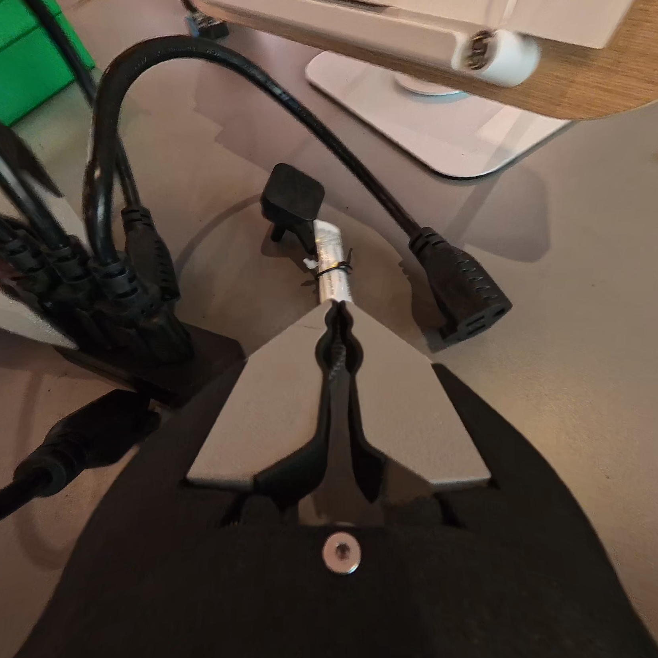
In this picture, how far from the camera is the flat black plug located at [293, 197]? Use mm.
189 millimeters
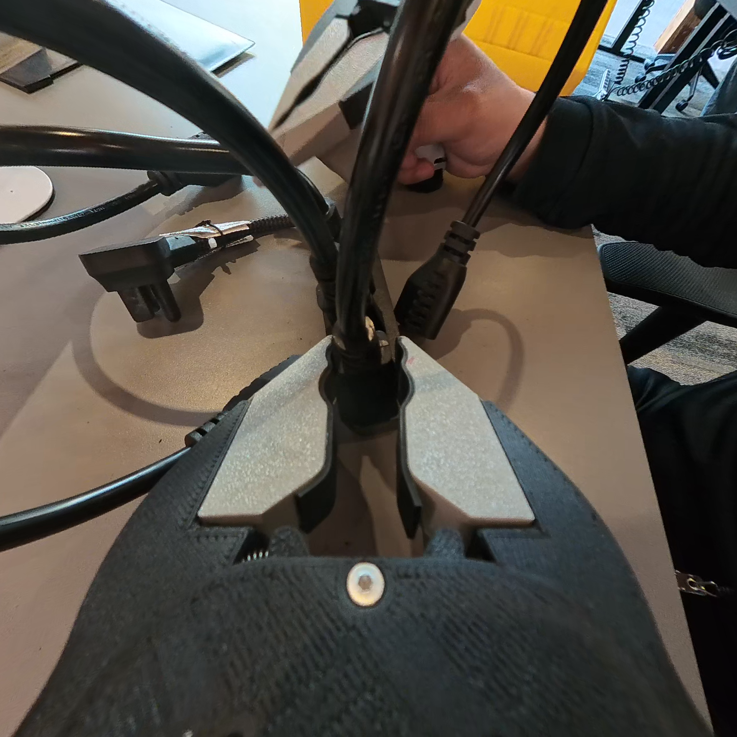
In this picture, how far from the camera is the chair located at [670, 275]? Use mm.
352 millimeters
